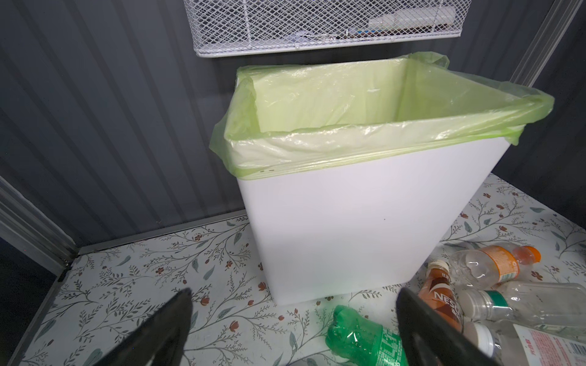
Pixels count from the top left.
Would moving the gripper 7 centimeters in its pointing direction leave it still before the green bottle seen at (x=365, y=339)?
(a) No
(b) Yes
Answer: (b)
Where do I need to move, side to side and up and down, to be pointing at the green bottle seen at (x=365, y=339)?
(a) 10.0 centimeters to the left / 21.6 centimeters up
(b) 10.0 centimeters to the right / 21.6 centimeters down
(c) 10.0 centimeters to the right / 21.6 centimeters up
(d) 10.0 centimeters to the left / 21.6 centimeters down
Answer: (b)
Distance the end effector must still advance to draw level with the bin seen at (x=349, y=237)?
(a) 12.6 centimeters
(b) 20.6 centimeters
Answer: (a)
does the gripper need to shift left to line up with the bin seen at (x=349, y=237)
(a) Yes
(b) No
Answer: (b)
